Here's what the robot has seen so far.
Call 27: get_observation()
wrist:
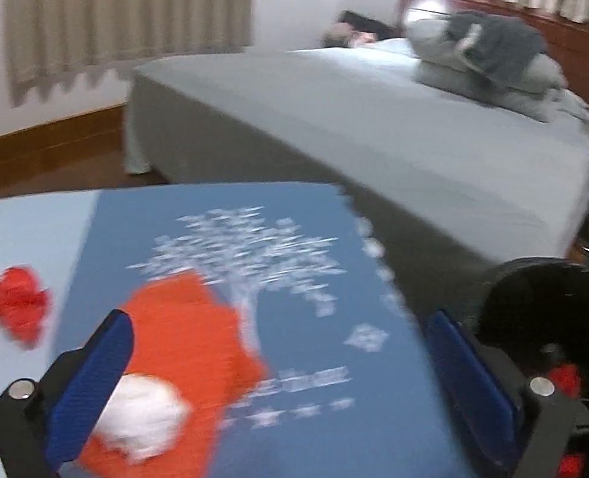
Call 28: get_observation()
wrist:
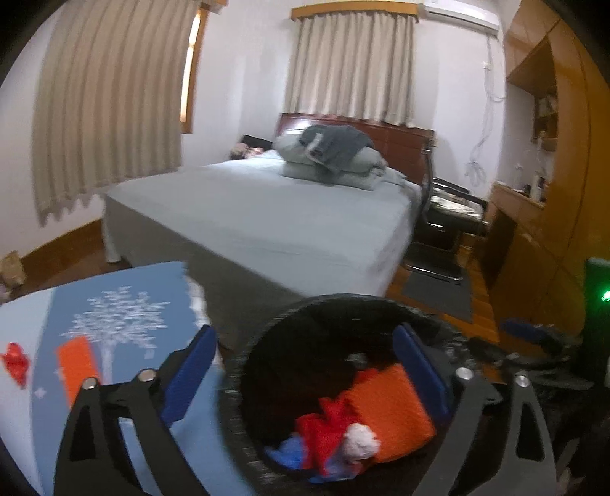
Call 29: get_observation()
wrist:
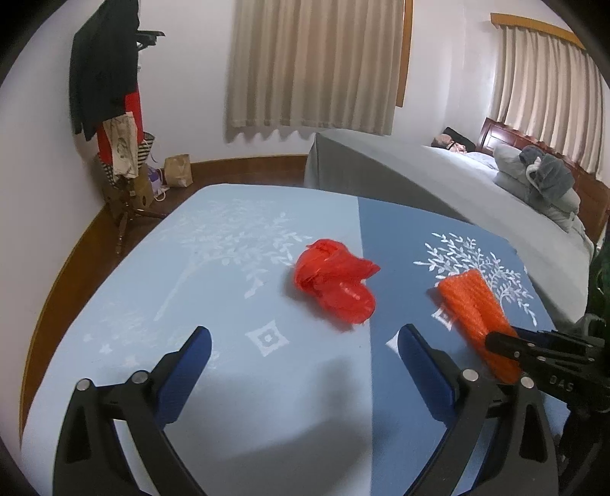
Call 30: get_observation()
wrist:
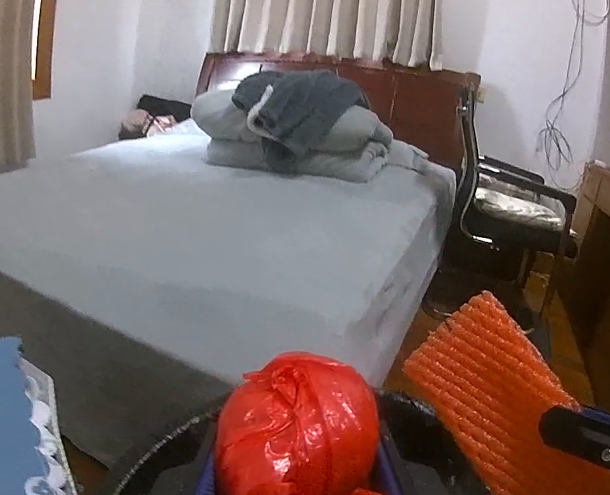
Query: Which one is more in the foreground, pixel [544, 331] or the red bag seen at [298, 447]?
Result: the red bag seen at [298, 447]
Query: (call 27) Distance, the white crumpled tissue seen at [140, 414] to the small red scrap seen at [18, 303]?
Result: around 6.3 inches
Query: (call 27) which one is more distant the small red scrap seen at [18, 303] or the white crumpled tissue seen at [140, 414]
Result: the small red scrap
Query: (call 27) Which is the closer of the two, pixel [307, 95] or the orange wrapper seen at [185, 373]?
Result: the orange wrapper seen at [185, 373]
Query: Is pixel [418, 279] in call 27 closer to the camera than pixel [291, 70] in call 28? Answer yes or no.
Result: yes
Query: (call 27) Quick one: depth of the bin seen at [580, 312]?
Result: around 13.8 inches
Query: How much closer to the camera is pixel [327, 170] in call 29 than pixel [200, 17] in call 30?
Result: 44.8 inches
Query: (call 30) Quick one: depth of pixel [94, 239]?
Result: around 29.8 inches
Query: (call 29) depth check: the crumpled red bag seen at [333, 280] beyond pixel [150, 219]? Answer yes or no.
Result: no
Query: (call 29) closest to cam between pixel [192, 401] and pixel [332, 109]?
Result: pixel [192, 401]
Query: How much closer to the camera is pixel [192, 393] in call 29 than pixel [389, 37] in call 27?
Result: 91.0 inches
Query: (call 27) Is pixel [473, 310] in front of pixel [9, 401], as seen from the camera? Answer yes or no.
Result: no
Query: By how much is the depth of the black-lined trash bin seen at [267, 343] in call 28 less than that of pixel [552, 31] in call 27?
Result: 50.2 inches
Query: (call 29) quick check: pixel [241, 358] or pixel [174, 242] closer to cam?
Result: pixel [241, 358]
